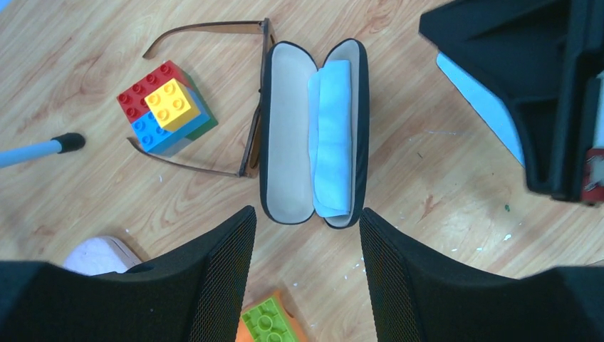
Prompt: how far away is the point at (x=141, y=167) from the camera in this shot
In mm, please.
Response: Approximately 322 mm.

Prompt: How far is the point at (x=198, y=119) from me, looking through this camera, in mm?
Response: Roughly 283 mm.

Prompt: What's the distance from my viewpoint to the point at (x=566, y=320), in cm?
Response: 3.4 cm.

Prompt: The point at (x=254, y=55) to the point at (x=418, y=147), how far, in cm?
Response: Somewhere around 18.7 cm.

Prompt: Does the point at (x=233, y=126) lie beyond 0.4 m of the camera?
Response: No

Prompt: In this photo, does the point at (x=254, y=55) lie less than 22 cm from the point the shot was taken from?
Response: No

